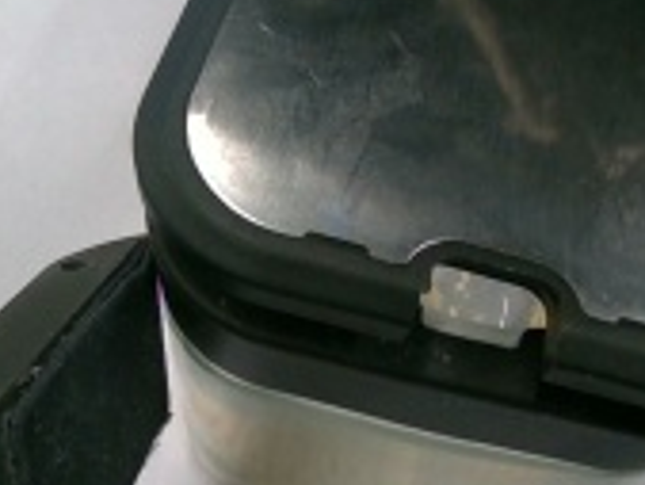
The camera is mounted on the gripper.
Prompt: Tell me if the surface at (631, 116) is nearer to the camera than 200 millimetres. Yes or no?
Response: yes

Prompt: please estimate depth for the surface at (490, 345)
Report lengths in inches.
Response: roughly 3.4 inches

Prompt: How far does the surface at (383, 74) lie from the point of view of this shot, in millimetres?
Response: roughly 97 millimetres

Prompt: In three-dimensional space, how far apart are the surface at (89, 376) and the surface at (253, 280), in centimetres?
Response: roughly 1.8 centimetres

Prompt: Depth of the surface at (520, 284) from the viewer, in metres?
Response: roughly 0.085 metres

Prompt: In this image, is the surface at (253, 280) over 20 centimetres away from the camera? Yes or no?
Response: no

